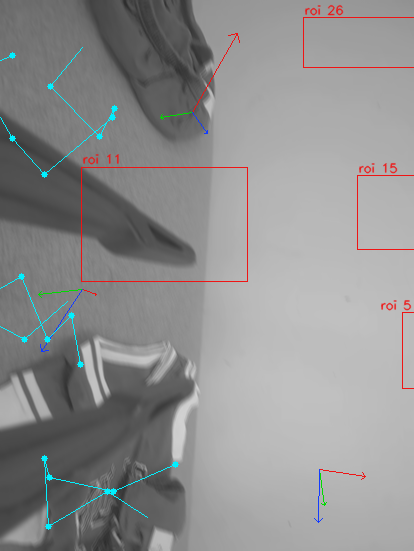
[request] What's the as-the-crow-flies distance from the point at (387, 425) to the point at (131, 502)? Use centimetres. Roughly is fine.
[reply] 53 cm
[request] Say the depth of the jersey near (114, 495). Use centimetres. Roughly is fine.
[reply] 28 cm
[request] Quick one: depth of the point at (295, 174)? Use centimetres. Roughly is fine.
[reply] 61 cm
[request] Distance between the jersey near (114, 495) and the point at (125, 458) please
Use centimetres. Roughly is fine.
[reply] 4 cm
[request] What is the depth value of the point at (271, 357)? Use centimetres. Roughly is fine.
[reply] 63 cm
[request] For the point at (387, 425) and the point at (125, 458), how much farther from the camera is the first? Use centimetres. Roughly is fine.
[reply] 24 cm
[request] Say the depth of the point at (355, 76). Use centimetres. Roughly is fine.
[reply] 56 cm
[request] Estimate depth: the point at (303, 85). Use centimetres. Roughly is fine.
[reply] 60 cm
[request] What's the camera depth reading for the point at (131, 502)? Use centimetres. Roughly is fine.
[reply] 28 cm
